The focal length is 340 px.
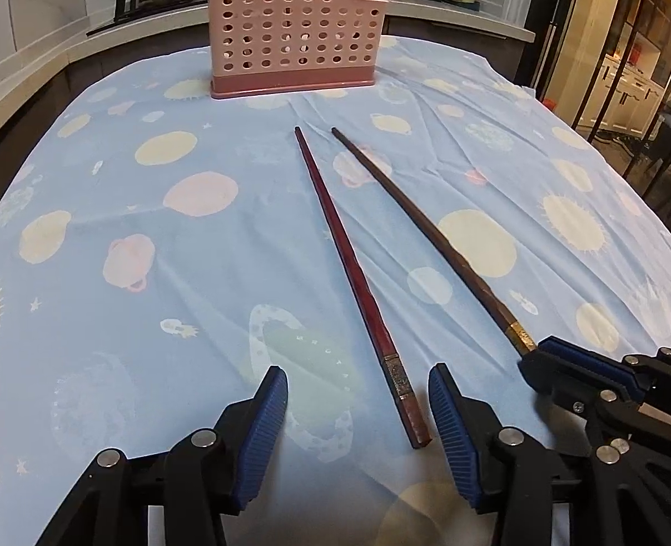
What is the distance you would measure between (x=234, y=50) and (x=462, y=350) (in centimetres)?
32.4

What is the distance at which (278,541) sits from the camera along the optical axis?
3.63 inches

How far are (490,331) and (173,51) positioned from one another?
829mm

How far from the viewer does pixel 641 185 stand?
1977 millimetres

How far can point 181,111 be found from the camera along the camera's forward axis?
0.283 metres

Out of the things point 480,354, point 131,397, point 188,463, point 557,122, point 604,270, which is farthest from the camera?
point 557,122

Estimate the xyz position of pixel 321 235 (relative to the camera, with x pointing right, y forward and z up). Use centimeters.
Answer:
(-0.8, 18.6, 2.1)

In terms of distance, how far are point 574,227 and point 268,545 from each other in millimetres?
276

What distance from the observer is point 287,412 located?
125mm

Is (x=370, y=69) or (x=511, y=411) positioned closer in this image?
(x=511, y=411)

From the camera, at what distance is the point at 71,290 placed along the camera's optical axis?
5.95 inches

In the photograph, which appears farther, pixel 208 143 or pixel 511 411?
pixel 208 143

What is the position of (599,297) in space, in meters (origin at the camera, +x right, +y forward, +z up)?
(0.170, 0.173, -0.015)

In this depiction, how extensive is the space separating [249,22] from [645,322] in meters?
0.410

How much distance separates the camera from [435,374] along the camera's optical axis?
0.115m

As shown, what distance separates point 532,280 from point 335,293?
0.117 m

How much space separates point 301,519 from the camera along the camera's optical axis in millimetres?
99

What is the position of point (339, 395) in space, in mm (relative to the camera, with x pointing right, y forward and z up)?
(1, 131, -49)

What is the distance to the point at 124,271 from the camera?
0.162m

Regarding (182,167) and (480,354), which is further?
(182,167)

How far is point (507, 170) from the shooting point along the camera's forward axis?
25.3 cm

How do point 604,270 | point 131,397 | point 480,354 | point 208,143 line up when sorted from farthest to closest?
point 208,143
point 604,270
point 480,354
point 131,397

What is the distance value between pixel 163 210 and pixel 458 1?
4.199ft
